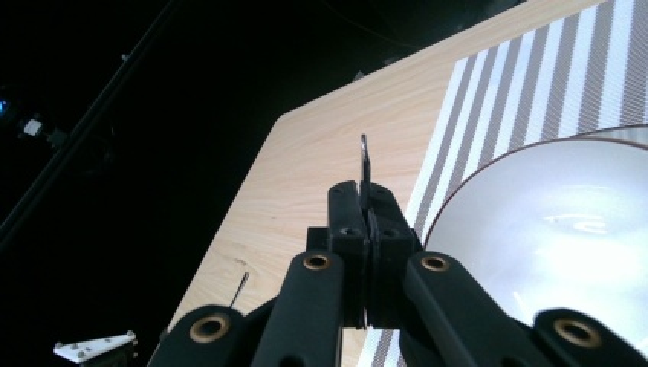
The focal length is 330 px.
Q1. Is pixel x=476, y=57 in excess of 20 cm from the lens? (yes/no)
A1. yes

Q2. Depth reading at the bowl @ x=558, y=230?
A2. around 16.7 cm

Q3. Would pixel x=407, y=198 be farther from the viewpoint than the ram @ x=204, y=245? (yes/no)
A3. not in this picture

